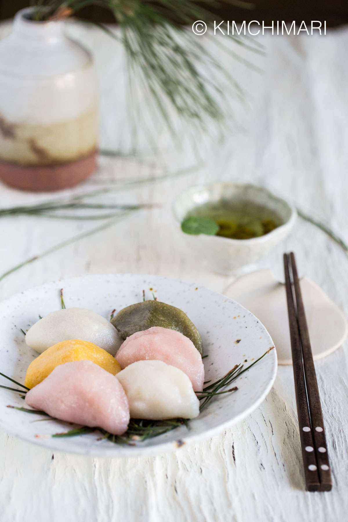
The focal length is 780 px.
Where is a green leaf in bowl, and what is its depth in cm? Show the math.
Pixel: (199, 226)
Opposite edges: (181, 224), (219, 227)
Size in pixels = √((219 − 181)² + (227 − 224)²) = 38 px
Real size ≈ 3.1 cm
Distance from the camera = focal length × real size ÷ size in pixels = 780 × 3.1 ÷ 38 = 63.6 cm
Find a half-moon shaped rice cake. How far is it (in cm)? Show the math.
Pixel: (83, 397)
Opposite edges: (37, 384), (129, 409)
Size in pixels = √((129 − 37)² + (409 − 384)²) = 95 px
Real size ≈ 5.2 cm
Distance from the camera = focal length × real size ÷ size in pixels = 780 × 5.2 ÷ 95 = 42.7 cm
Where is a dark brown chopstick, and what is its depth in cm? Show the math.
Pixel: (306, 388)
Opposite edges: (288, 254), (319, 490)
Size in pixels = √((319 − 288)² + (490 − 254)²) = 238 px
Real size ≈ 14.8 cm
Distance from the camera = focal length × real size ÷ size in pixels = 780 × 14.8 ÷ 238 = 48.5 cm
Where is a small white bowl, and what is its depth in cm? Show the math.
Pixel: (227, 247)
Opposite edges: (176, 219), (290, 229)
Size in pixels = √((290 − 176)² + (229 − 219)²) = 114 px
Real size ≈ 9.4 cm
Distance from the camera = focal length × real size ÷ size in pixels = 780 × 9.4 ÷ 114 = 64.3 cm
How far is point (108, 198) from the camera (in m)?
0.792
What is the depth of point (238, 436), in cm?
48.2
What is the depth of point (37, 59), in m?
0.698
